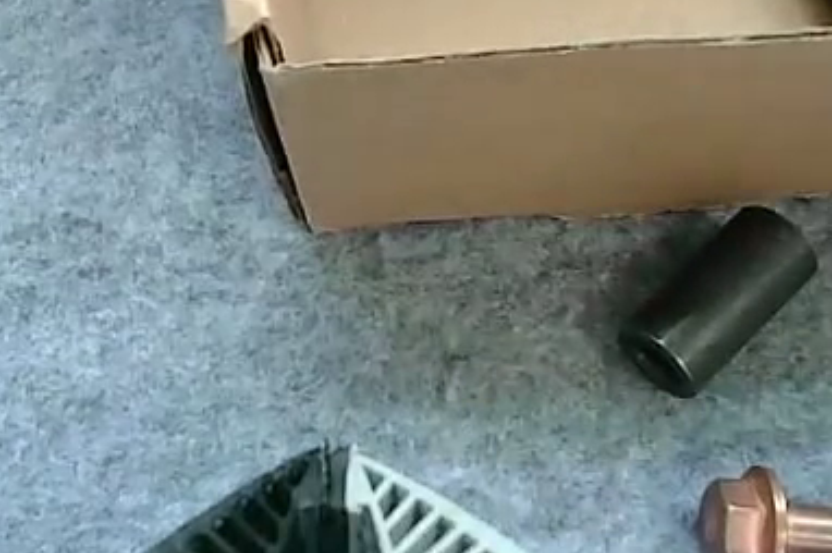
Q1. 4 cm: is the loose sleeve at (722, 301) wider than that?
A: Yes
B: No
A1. B

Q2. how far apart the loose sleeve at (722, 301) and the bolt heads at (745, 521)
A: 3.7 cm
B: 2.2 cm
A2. A

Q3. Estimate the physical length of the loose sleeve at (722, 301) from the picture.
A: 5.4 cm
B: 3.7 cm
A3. B

